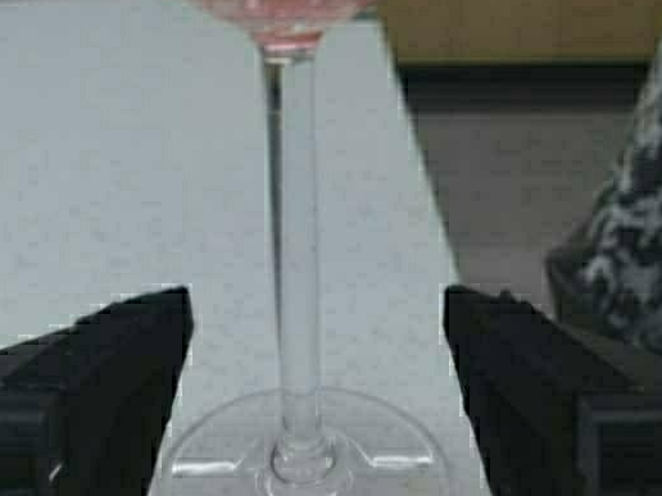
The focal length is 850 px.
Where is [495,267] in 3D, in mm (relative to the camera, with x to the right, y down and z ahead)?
(381, 45, 1965)

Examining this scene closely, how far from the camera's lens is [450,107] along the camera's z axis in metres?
3.004

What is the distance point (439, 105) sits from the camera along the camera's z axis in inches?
119.04

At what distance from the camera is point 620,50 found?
10.548 ft

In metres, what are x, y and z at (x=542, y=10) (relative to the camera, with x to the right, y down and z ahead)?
(0.774, -0.872, 3.151)

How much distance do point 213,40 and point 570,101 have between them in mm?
2647

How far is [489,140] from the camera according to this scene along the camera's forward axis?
8.846 feet

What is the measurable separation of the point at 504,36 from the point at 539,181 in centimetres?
100.3

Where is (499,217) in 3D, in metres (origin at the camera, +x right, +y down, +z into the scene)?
(0.437, -0.080, 2.206)

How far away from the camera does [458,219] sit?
7.214 feet

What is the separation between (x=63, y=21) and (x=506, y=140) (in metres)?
2.227

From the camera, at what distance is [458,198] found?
91.39 inches

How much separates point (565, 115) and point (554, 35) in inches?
18.77

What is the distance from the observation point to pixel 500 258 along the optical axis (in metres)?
2.008

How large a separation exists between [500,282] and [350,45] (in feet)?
4.633

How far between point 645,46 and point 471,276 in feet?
5.730

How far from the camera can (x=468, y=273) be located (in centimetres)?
192.4

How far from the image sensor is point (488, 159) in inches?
100.63
